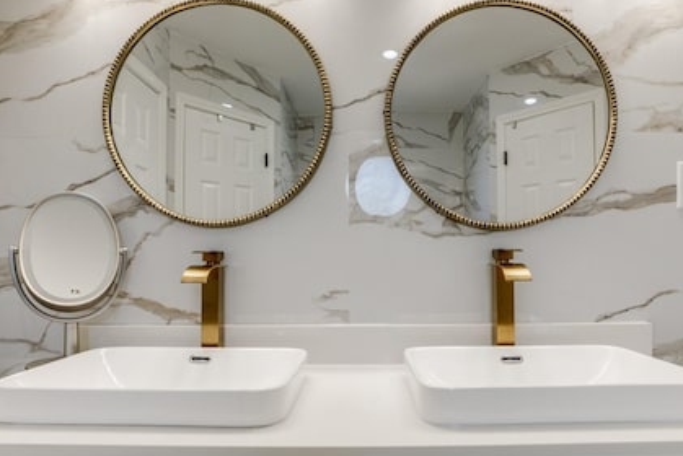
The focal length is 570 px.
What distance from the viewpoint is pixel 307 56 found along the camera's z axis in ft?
4.79

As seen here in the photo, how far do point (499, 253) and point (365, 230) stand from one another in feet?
1.10

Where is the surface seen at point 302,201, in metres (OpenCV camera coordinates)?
(-0.10, -0.07, 1.45)

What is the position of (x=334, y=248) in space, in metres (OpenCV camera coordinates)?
(-0.02, 0.05, 1.44)

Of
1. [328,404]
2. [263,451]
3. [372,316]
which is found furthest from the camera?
[372,316]

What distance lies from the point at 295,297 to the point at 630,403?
0.81 metres

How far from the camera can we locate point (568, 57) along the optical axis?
4.70ft

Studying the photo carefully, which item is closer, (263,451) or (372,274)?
(263,451)

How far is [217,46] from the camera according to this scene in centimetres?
148

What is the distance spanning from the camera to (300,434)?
2.96ft

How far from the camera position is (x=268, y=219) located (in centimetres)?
145

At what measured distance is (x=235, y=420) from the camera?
0.92m

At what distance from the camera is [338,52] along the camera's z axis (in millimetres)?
1462

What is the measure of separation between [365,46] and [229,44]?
35 centimetres

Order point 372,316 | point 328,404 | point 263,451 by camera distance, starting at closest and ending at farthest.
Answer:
1. point 263,451
2. point 328,404
3. point 372,316

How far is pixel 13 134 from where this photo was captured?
1.49 m

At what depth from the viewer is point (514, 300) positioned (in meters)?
1.38

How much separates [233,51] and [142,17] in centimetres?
25

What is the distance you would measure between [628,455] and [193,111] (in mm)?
1223

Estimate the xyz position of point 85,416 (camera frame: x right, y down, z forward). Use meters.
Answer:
(-0.43, 0.32, 0.94)

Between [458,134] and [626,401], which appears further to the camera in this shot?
[458,134]
